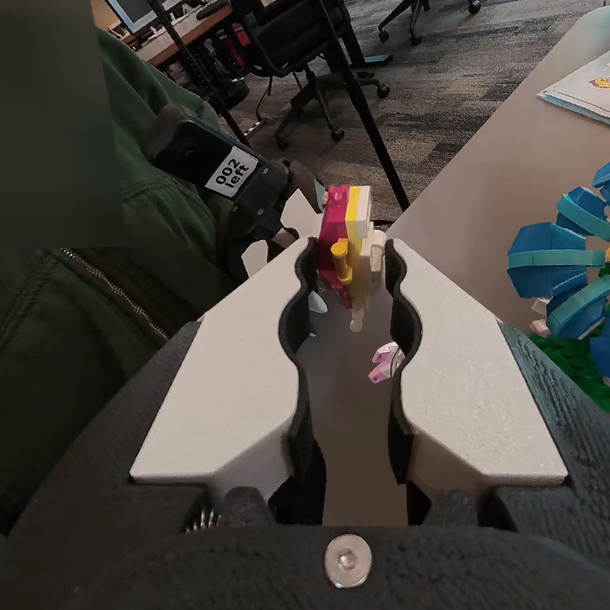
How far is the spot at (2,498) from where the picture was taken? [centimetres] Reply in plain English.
The depth is 28.1 centimetres.
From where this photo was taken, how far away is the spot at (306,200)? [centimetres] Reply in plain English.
The camera is 27.4 centimetres from the spot at (306,200).
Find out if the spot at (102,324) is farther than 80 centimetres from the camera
No
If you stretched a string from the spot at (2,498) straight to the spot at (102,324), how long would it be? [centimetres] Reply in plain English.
About 11.6 centimetres, straight-line.
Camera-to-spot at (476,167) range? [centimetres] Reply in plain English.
Roughly 37.7 centimetres.
